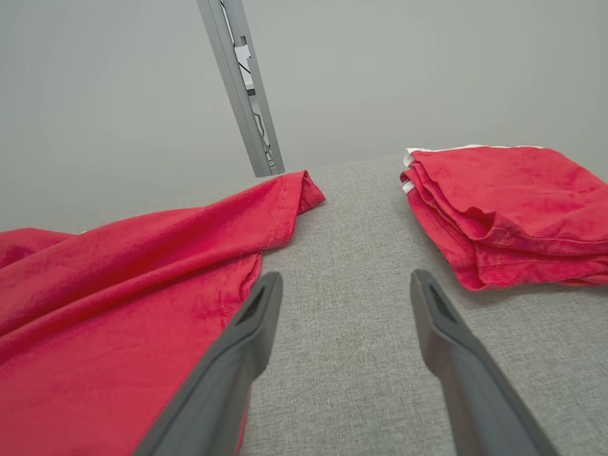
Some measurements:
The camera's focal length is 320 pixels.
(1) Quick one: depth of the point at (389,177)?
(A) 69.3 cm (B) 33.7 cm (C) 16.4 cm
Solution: B
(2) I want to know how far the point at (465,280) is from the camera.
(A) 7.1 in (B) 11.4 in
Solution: A
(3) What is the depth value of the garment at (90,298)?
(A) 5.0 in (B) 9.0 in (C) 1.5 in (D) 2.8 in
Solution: B
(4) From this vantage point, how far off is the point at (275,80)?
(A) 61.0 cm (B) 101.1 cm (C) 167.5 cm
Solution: A
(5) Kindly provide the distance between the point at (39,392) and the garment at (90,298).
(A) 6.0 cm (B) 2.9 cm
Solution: A
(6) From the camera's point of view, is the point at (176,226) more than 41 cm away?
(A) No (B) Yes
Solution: A
